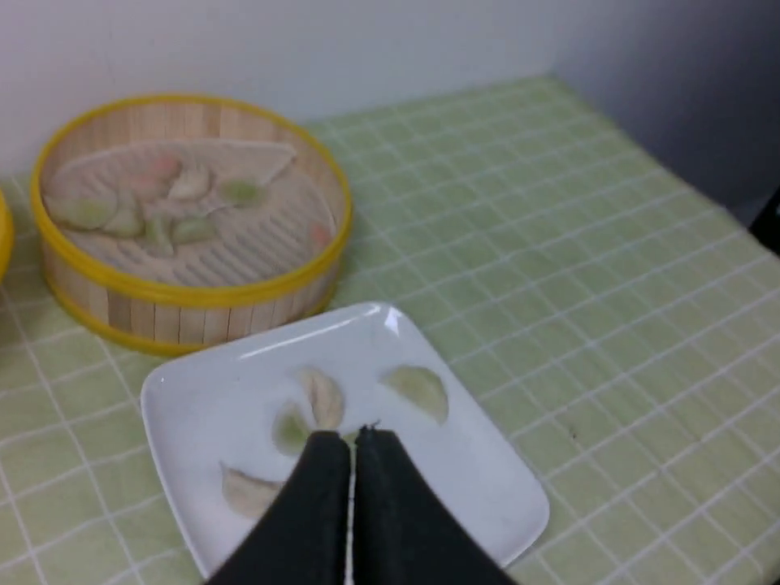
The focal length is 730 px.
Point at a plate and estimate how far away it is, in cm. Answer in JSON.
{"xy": [206, 406], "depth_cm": 52.8}
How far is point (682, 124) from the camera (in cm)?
132.2
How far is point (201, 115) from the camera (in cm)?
69.9
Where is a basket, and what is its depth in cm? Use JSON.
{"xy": [182, 312], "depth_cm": 52.6}
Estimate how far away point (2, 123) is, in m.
0.638
